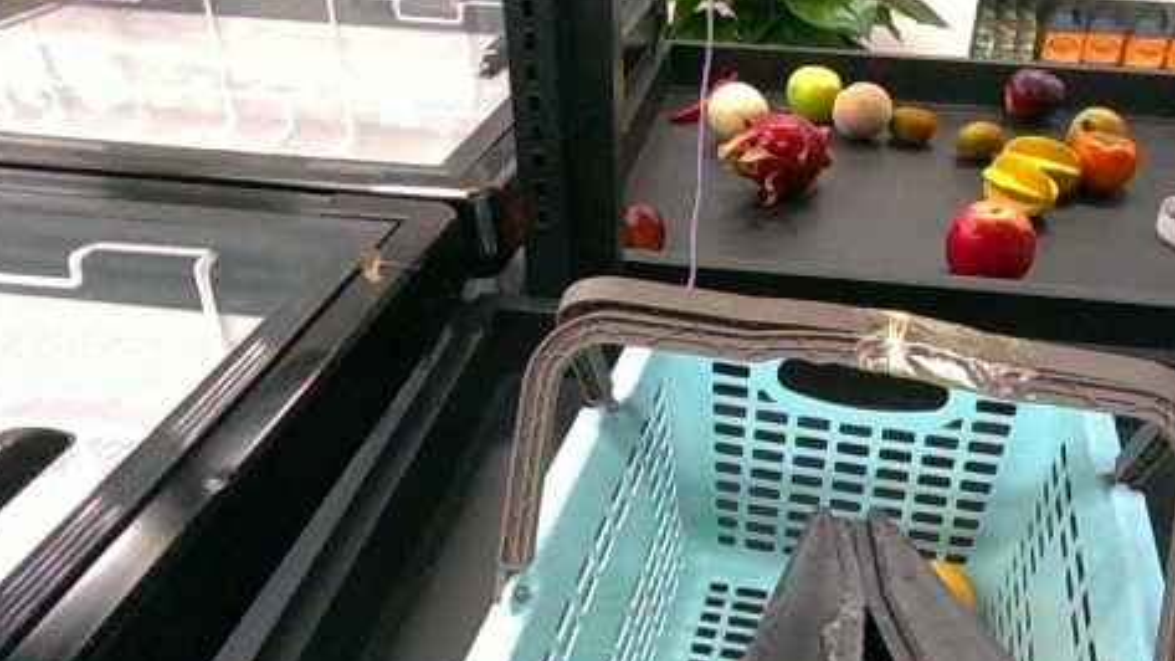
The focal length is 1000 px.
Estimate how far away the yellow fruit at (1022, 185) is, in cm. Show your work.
Real span ≈ 9.2 cm
Opposite edges: (988, 170), (1054, 199)
Span in pixels = sqrt((1054 - 988)^2 + (199 - 170)^2) = 72 px
Distance from the camera = focal length * real span / span in pixels = 1000 * 9.2 / 72 = 127.8 cm
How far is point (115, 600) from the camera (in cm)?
47.3
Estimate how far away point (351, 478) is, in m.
0.707
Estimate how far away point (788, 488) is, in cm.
67.1
